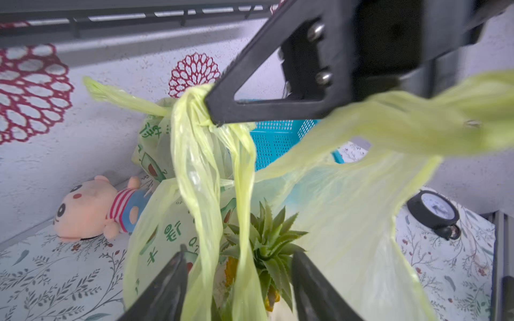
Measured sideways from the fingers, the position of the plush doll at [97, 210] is 0.28m to the left.
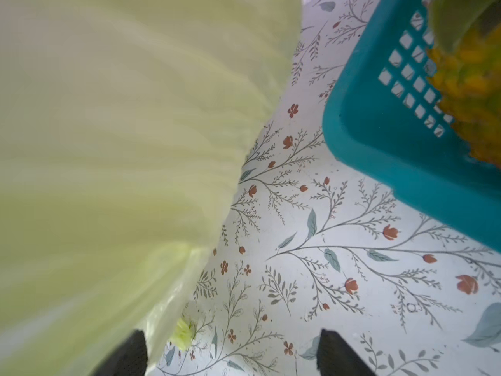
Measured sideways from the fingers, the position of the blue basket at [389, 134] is 0.10m to the right.
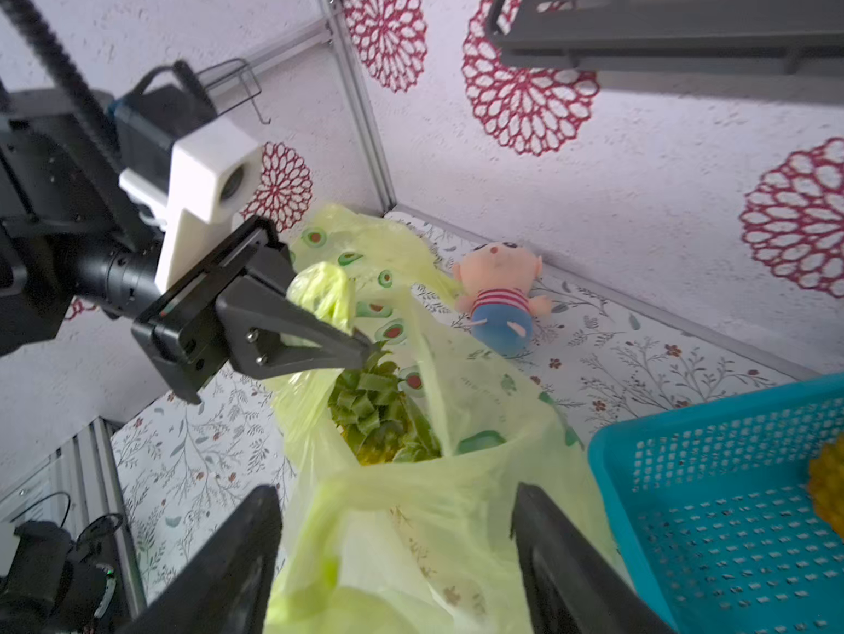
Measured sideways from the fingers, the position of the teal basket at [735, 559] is 0.31m to the right.
